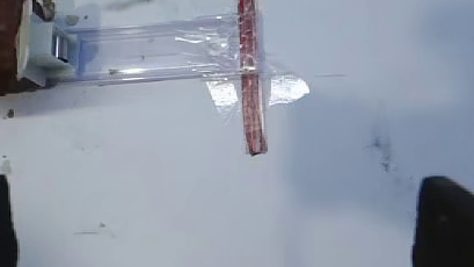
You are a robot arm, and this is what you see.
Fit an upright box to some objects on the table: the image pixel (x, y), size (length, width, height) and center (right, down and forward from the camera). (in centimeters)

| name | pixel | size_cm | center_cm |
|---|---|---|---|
| clear plastic dispenser rail | [209, 47] | [12.1, 3.7, 4.7] | [-6.1, -5.3, 32.0] |

